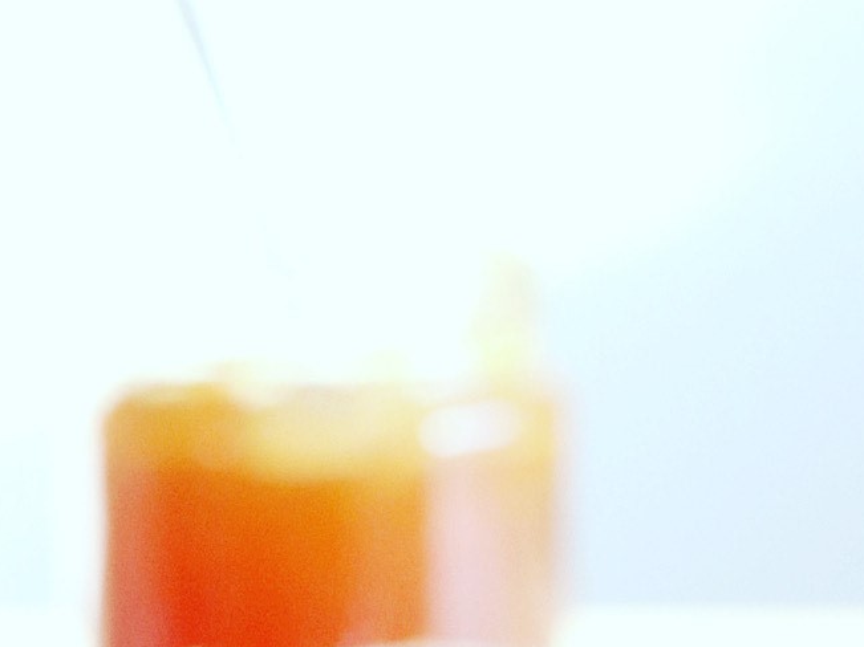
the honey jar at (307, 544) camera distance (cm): 61.3
